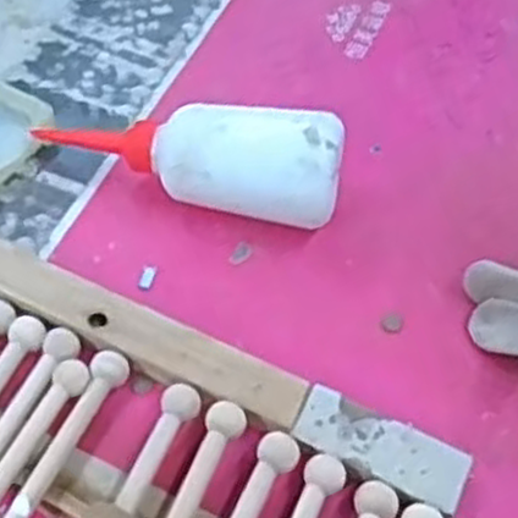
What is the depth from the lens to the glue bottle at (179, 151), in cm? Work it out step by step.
Edges: (30, 130), (339, 173)
Actual size across the line of sight ≈ 17.6 cm
Size in the image = √((339 - 30)² + (173 - 130)²) = 312 px
Focal length ≈ 920 px
Depth = focal length × actual size / size in the image = 920 × 17.6 / 312 = 51.9 cm
